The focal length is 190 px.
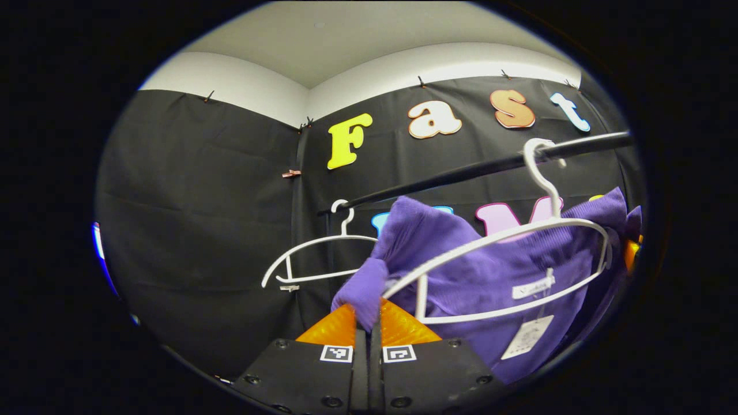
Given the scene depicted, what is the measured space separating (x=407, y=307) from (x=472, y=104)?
2.948 feet

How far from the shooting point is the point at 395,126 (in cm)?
78.5

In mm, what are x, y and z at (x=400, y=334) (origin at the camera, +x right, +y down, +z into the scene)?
(20, 86, 86)

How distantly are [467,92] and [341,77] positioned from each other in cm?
117.2

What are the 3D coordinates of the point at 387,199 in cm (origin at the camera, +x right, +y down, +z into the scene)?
(3.2, -2.0, 31.2)

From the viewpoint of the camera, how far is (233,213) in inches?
28.23

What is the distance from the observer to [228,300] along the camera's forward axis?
0.56 meters

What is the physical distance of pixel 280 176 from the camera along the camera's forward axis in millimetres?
983

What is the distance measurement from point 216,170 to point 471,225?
114.1 cm

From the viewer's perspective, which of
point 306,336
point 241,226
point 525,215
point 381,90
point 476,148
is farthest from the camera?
point 381,90

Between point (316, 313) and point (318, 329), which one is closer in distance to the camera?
point (318, 329)

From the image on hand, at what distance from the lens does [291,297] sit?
0.85 metres

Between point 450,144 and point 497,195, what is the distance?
29.6 centimetres

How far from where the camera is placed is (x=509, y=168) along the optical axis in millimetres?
150

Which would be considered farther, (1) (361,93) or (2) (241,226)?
(1) (361,93)

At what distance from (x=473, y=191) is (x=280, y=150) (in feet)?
3.54

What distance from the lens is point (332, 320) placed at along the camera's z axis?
102 millimetres

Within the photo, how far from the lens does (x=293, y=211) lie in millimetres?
1002

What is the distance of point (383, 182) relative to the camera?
777 millimetres

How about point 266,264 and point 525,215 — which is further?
point 266,264

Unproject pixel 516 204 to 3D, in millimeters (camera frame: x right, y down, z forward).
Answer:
(506, -20, 477)

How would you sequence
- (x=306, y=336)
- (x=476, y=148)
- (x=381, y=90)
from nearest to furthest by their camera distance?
(x=306, y=336) → (x=476, y=148) → (x=381, y=90)

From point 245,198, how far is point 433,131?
960 mm
